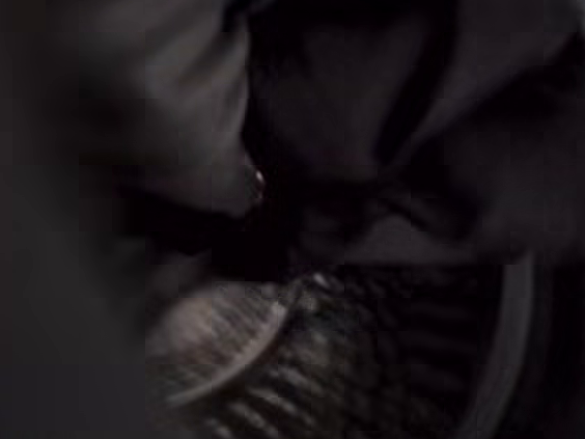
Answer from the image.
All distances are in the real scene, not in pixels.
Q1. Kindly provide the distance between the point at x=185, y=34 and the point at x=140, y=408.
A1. Straight line: 7.8 centimetres.

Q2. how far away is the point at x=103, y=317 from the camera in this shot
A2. About 5.7 centimetres.

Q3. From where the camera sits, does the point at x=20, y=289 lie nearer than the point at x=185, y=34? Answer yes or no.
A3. yes

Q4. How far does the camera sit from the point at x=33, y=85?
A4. The point at x=33, y=85 sits about 5.4 centimetres away.

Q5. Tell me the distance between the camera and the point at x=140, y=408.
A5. 6.2 centimetres from the camera.

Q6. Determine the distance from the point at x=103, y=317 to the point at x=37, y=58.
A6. Somewhere around 4.7 centimetres.

